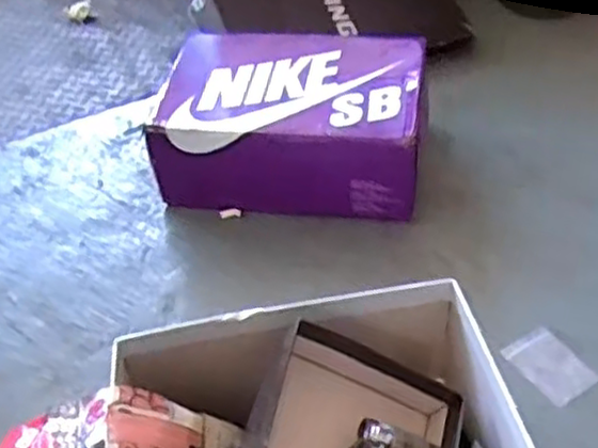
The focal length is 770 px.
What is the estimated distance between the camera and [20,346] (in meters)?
0.816

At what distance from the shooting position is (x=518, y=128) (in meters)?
1.053

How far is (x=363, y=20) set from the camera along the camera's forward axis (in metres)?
1.201

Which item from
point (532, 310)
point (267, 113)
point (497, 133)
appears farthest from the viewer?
point (497, 133)

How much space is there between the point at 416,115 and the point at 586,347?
31.1cm

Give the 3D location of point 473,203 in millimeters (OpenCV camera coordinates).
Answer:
(213, -25, 940)

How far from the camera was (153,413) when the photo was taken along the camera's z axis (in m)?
0.581

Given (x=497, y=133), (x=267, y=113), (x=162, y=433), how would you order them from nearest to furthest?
(x=162, y=433) < (x=267, y=113) < (x=497, y=133)

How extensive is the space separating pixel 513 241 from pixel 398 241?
0.131 m

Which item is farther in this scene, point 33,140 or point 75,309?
point 33,140

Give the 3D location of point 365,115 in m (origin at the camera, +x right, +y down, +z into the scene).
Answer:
(0.076, -0.124, 0.885)

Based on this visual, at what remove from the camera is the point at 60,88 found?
116.7 cm

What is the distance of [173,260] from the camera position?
0.906 m

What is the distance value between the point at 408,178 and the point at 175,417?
15.88 inches

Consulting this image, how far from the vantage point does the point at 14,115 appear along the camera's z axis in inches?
43.98

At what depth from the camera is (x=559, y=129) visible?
1.056 meters

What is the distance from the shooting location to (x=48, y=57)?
4.011ft

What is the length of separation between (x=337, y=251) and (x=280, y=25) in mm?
396

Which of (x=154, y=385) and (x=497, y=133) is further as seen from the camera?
(x=497, y=133)

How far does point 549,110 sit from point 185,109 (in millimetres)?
521

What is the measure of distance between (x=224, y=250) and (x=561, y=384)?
40.2 centimetres

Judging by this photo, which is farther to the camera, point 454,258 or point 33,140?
point 33,140

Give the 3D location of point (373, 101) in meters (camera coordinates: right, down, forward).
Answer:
(0.087, -0.143, 0.905)
